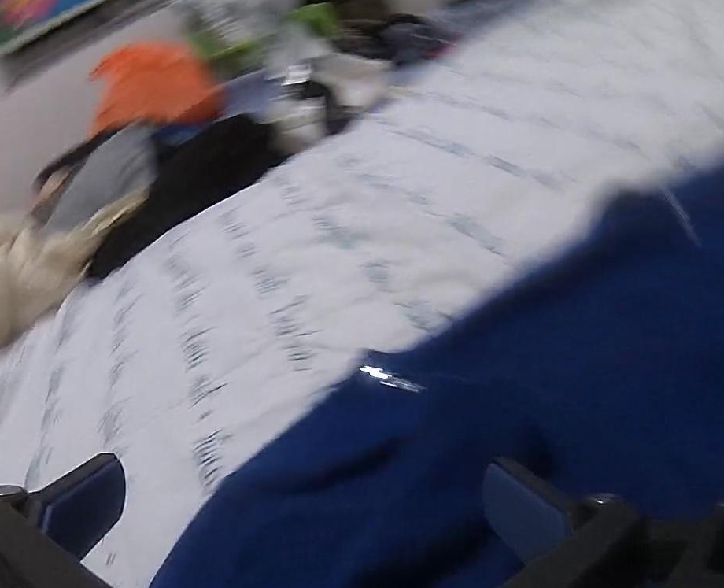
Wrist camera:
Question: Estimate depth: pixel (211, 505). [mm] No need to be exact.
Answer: 251

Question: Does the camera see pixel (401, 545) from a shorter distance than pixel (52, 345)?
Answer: Yes

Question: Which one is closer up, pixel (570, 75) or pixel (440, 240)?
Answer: pixel (440, 240)

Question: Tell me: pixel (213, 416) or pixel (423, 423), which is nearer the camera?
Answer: pixel (423, 423)

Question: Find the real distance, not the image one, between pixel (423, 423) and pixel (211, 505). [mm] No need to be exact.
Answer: 105

